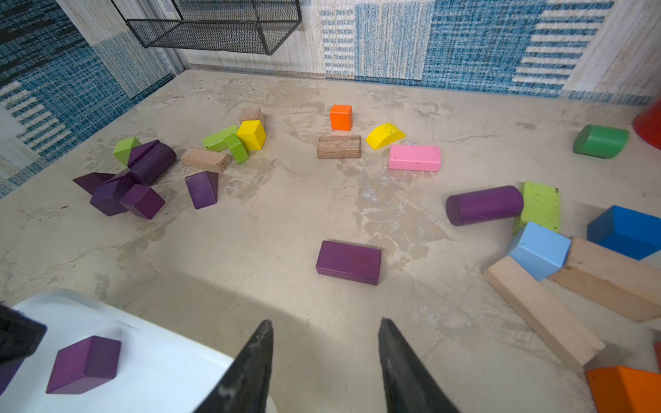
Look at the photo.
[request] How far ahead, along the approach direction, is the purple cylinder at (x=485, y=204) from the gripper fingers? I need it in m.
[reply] 0.14
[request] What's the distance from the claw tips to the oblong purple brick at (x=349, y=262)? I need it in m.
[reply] 0.13
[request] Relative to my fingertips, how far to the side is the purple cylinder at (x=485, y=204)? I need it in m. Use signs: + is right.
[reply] 0.15
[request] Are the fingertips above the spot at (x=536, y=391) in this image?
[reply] yes
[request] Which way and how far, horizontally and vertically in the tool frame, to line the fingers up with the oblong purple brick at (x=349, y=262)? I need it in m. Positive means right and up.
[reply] 0.02, -0.06
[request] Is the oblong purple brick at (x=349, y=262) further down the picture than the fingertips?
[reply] no
